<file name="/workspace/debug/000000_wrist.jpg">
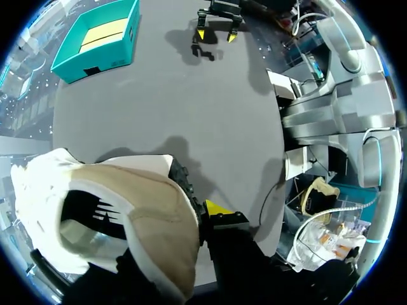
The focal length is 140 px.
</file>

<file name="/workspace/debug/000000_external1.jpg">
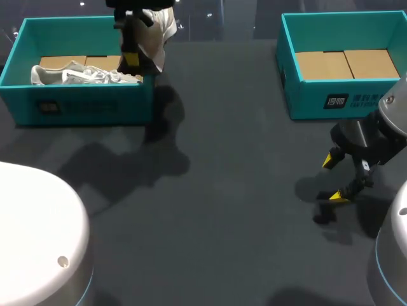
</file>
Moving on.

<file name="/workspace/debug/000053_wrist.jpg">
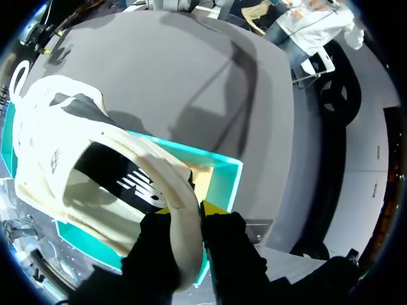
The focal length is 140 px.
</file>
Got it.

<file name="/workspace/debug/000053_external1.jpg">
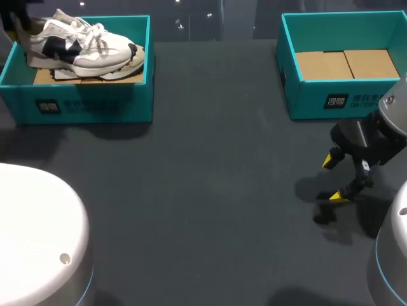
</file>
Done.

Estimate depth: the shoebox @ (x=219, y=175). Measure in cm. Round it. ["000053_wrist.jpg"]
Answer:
Depth: 29 centimeters.
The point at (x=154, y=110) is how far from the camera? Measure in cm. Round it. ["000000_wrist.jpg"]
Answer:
Estimated at 40 centimeters.
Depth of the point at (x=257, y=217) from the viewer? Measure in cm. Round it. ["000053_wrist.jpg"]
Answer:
The point at (x=257, y=217) sits about 37 centimeters away.
